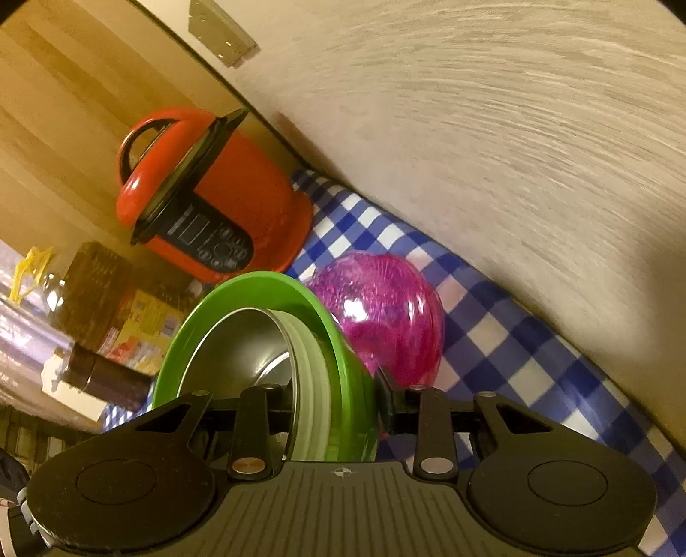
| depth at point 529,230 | 152 mm |
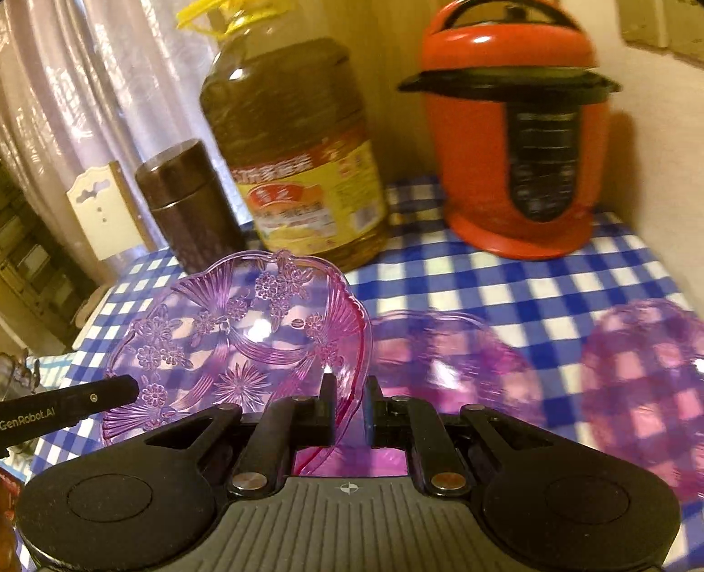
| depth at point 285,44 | 260 mm |
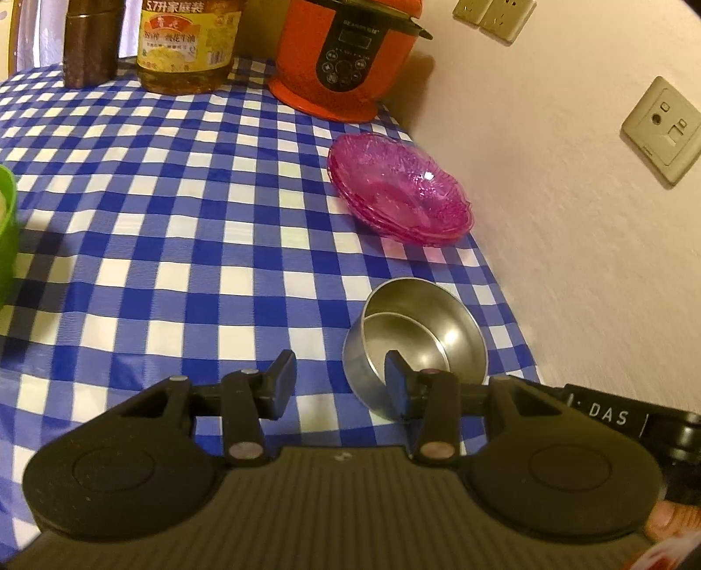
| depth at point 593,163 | 259 mm |
